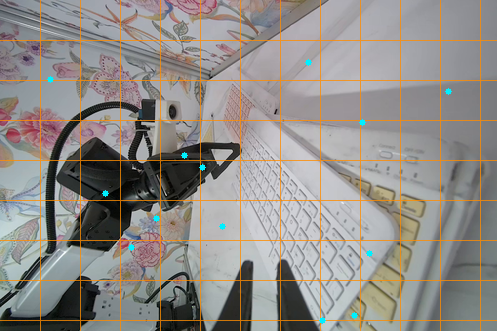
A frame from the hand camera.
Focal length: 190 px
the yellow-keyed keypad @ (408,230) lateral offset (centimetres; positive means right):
9
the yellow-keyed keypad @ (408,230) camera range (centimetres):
11
